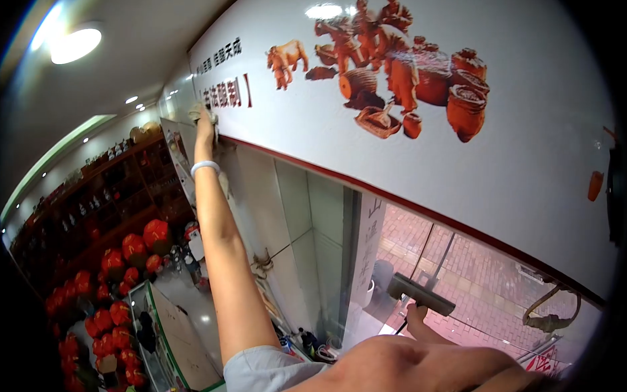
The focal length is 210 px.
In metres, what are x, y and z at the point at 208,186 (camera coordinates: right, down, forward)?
(-0.180, -0.017, 0.317)

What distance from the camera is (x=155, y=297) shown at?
1414 millimetres

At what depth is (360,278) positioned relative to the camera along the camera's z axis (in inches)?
44.14

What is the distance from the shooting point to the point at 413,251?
298.8 centimetres

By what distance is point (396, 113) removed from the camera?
0.135m

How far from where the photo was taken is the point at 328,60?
151 millimetres

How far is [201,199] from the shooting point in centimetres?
30.5

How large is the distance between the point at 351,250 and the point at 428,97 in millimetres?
840

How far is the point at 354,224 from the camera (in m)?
0.793

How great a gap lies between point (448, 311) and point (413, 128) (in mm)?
543

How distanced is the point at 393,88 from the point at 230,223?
28.8 centimetres

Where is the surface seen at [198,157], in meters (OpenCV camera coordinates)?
(-0.229, -0.076, 0.359)

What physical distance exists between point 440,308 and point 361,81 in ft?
1.920

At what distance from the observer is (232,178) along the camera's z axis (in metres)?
0.606

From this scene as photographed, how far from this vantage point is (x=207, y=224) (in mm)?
282

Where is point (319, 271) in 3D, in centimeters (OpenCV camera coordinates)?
(3.4, 45.3, 117.4)

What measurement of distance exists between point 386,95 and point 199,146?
0.376 m
